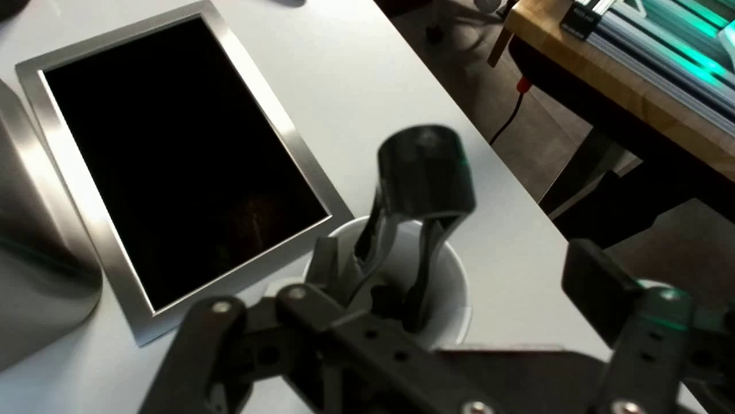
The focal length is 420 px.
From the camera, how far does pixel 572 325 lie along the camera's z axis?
34.6 centimetres

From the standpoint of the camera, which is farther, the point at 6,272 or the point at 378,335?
the point at 6,272

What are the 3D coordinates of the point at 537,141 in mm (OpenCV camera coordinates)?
(584, -234, 1473)

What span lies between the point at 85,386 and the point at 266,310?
0.858ft

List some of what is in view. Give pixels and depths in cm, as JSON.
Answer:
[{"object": "cup", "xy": [456, 287], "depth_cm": 22.8}]

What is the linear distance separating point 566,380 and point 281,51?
15.99 inches

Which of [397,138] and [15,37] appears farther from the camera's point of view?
[15,37]

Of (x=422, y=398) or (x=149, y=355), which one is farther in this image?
(x=149, y=355)

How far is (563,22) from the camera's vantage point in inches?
20.32

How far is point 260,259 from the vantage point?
337mm

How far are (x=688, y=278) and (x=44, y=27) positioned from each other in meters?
1.647

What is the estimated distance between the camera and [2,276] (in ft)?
0.739

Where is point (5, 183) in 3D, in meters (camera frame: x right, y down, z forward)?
(-0.230, -0.015, 0.265)

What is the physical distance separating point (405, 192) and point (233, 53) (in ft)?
1.218

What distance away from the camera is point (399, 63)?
0.430 metres

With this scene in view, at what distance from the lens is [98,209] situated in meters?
0.339

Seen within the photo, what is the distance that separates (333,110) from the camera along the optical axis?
0.401m

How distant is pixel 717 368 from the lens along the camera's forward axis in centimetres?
11.2
